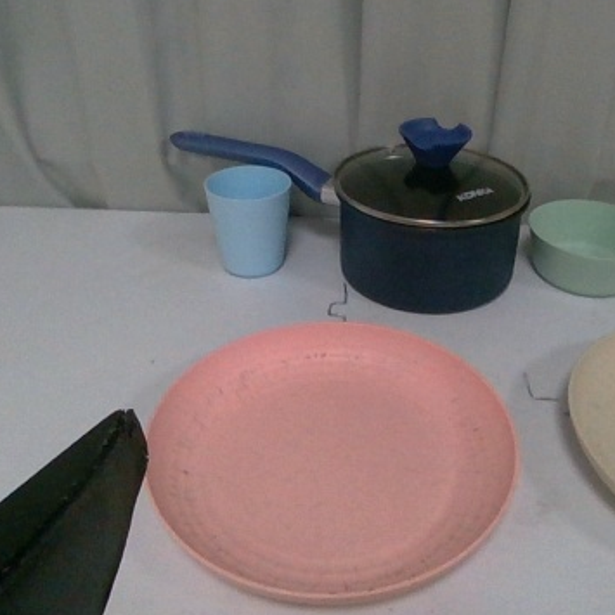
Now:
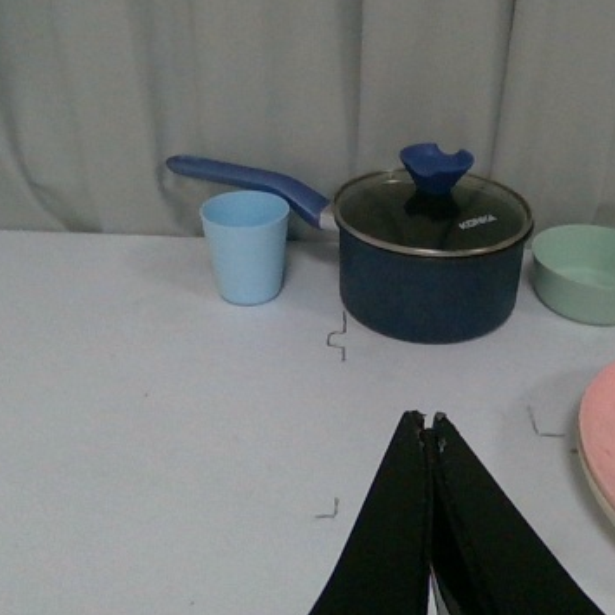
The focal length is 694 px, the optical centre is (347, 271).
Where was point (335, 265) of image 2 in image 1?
[336, 239]
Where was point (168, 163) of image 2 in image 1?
[172, 139]
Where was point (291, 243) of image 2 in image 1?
[294, 217]
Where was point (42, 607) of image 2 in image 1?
hidden
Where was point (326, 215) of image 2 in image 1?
[327, 189]
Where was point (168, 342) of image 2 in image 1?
[174, 312]
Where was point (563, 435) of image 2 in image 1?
[558, 399]
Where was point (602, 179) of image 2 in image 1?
[598, 155]
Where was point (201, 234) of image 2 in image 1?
[206, 209]
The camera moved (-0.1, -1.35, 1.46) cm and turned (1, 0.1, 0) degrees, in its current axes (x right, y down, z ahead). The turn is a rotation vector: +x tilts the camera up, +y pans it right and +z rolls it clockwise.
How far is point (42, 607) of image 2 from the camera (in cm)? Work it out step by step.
In image 1: hidden, so can't triangulate
Depth ≈ 36.4 cm
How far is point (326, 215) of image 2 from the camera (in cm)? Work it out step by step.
In image 1: (327, 189)
Lens distortion: small
With the camera's turn undone = (327, 189) rotated by (-1, -0.1, 0) degrees = (326, 201)
Shift in y = 201 - 215 = -14 px
Pixels from centre = 201 - 271 = -70 px
Depth = (focal length * move down - pixels from centre * move ahead) / shift = (694 * (-1.35) - (-70) * 1.46) / (-14) = (-936.9 - (-102.2)) / (-14) = -834.7 / (-14) = 59.6 cm
